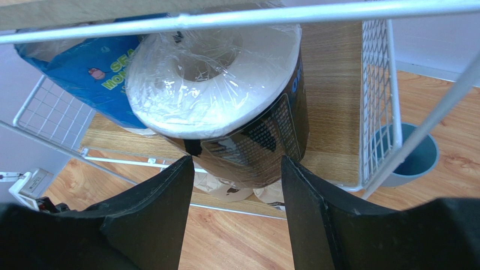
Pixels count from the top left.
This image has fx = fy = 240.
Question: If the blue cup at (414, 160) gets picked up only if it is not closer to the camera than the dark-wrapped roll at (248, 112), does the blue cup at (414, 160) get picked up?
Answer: yes

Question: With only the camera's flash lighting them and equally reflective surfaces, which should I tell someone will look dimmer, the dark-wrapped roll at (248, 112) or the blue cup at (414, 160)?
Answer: the blue cup

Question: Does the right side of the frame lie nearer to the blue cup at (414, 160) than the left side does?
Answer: yes

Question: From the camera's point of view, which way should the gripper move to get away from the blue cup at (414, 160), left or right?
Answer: left

